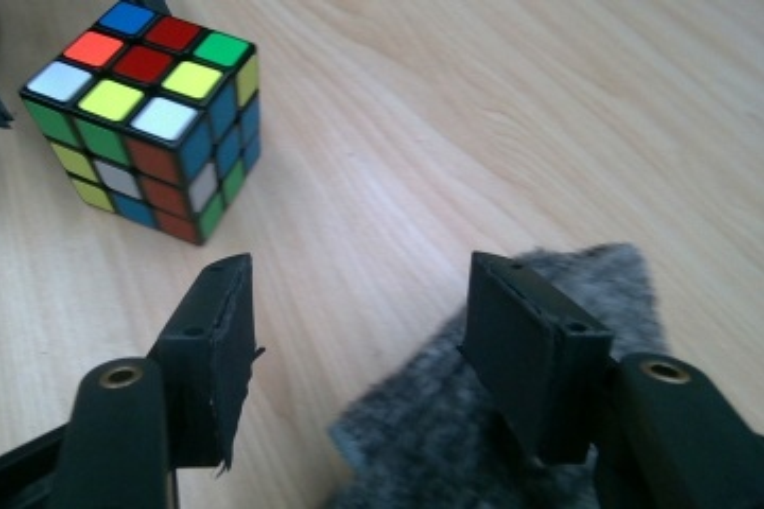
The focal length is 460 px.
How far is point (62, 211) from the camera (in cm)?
18.5
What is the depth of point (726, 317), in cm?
18.6
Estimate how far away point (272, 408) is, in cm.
15.4
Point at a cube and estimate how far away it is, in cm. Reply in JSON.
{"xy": [149, 117], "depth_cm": 13.9}
